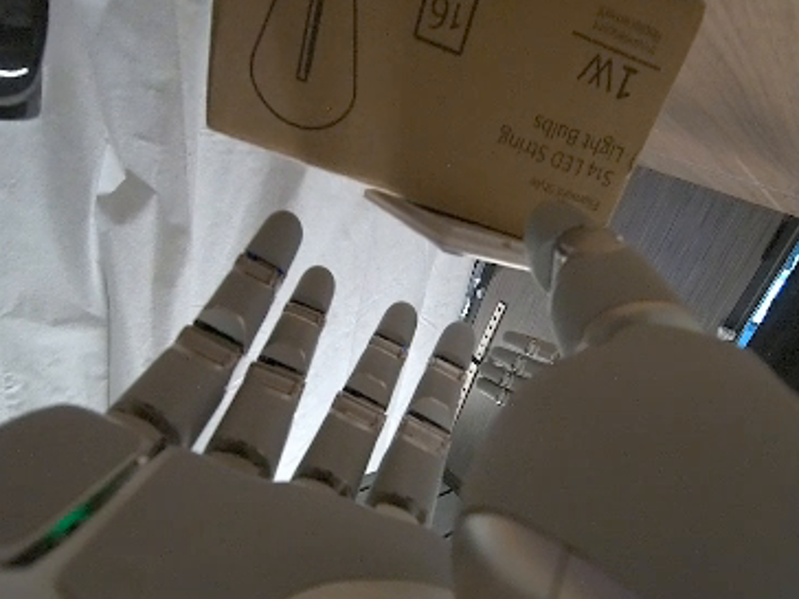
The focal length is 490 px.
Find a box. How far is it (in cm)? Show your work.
Pixel: (459, 80)
Edge pixels: (209, 109), (659, 109)
Span in pixels = 659 - 209 = 450 px
Actual span ~ 15.3 cm
Depth = focal length * actual span / span in pixels = 490 * 15.3 / 450 = 16.7 cm
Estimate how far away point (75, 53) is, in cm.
51.6
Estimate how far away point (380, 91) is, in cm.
16.2
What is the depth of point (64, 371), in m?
0.668
